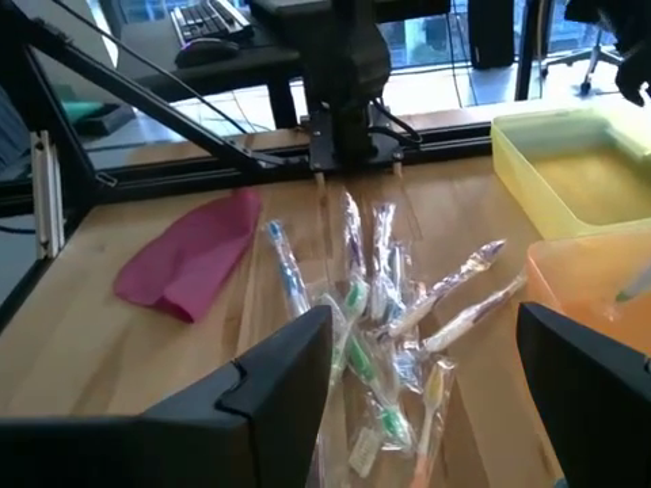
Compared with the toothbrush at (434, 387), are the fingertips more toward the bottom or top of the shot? top
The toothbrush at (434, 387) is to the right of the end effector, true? yes
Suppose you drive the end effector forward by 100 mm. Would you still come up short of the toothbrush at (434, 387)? yes
